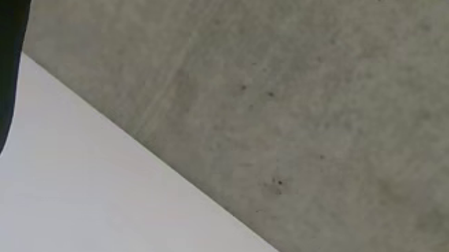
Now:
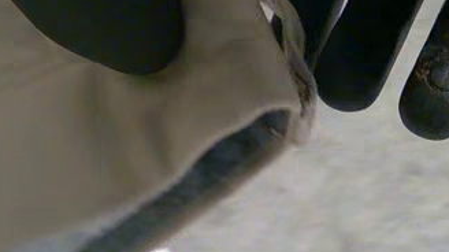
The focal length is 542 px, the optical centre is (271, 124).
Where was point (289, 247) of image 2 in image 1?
[339, 199]
